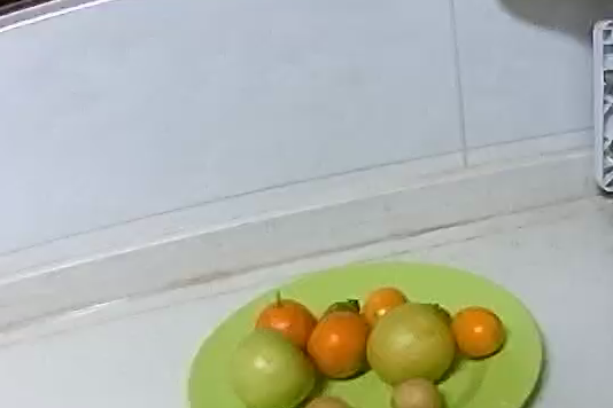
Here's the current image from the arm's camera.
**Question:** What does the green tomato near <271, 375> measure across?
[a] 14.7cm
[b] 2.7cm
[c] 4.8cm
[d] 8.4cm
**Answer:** c

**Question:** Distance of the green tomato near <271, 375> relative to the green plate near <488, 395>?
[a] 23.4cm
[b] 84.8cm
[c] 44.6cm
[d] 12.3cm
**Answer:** d

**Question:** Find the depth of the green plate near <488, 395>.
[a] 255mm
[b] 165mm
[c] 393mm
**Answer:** c

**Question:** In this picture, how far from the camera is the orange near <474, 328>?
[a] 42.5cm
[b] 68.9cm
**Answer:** a

